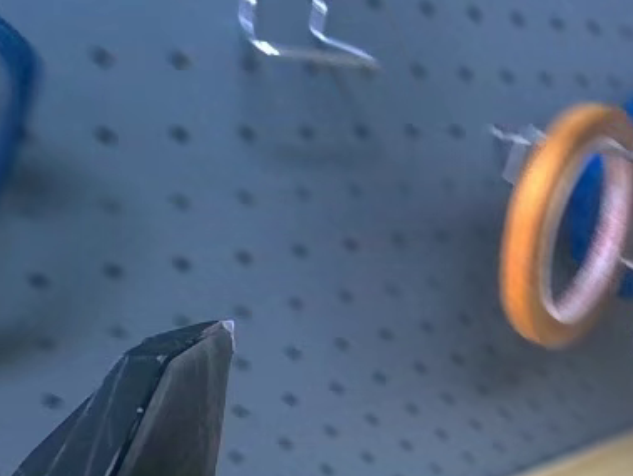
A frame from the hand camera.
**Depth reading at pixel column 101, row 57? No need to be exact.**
212 millimetres

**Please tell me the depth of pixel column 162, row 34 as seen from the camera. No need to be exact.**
218 millimetres

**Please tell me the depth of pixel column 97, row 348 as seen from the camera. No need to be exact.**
245 millimetres

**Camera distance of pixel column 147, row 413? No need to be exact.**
74 millimetres

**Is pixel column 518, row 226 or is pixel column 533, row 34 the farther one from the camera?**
pixel column 533, row 34

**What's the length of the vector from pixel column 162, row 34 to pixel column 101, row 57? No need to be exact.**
20 millimetres

